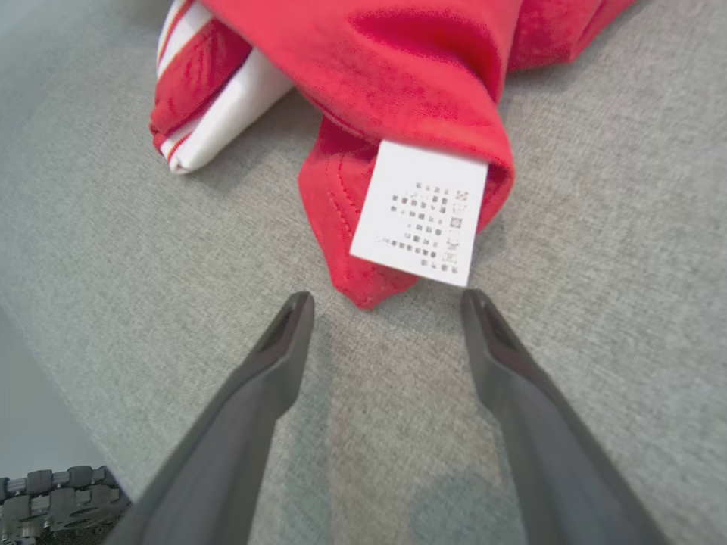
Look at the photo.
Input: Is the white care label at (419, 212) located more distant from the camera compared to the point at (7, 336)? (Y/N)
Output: N
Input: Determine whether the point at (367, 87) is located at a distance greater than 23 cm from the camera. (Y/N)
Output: N
